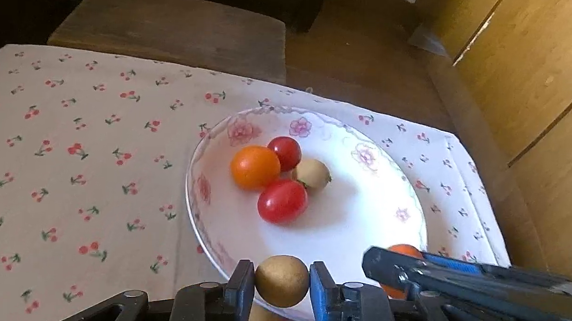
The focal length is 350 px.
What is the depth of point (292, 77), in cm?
81.6
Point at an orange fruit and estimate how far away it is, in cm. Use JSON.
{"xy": [256, 165], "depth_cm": 24.9}
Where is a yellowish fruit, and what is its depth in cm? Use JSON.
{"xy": [282, 277], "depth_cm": 14.1}
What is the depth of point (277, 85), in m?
0.357
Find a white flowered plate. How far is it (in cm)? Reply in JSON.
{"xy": [370, 205], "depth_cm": 29.4}
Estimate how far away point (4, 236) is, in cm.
17.6
